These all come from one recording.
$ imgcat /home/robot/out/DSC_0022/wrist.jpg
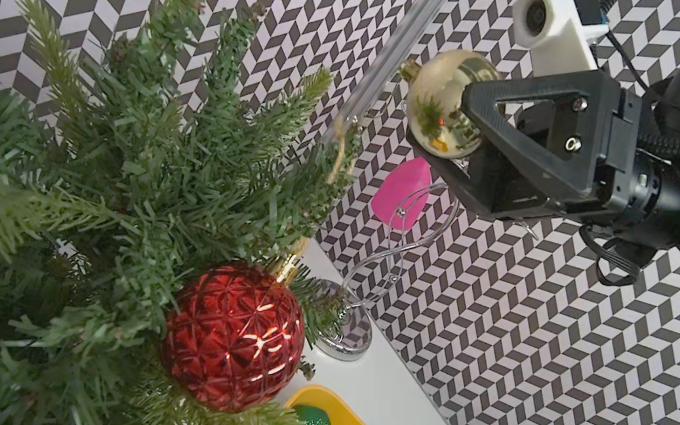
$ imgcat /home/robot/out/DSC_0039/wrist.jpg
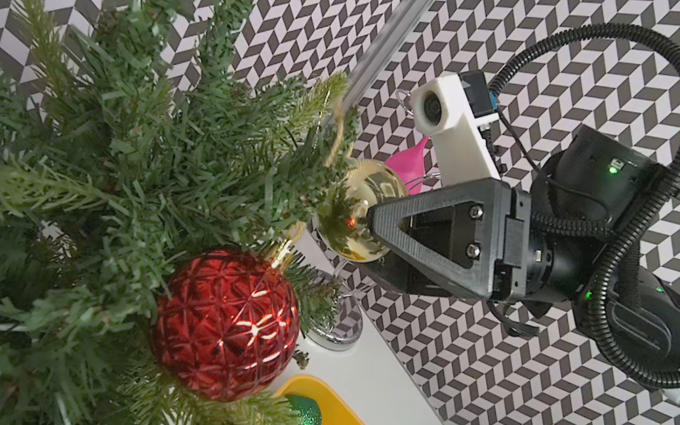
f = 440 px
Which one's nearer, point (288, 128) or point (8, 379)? point (8, 379)
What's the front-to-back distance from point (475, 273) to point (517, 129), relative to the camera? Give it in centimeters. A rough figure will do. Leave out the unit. 47
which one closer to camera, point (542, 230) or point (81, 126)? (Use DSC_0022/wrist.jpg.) point (81, 126)
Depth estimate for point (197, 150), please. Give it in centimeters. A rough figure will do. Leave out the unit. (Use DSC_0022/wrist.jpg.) 19
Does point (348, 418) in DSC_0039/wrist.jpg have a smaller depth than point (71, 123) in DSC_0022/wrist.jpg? No
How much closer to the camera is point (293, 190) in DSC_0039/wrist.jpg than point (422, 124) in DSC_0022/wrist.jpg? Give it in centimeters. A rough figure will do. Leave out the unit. 9
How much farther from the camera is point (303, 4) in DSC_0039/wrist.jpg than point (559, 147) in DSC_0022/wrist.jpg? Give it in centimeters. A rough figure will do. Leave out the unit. 39
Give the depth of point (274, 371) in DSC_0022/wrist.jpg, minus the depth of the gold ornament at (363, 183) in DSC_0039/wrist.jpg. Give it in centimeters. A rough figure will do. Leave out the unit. -9
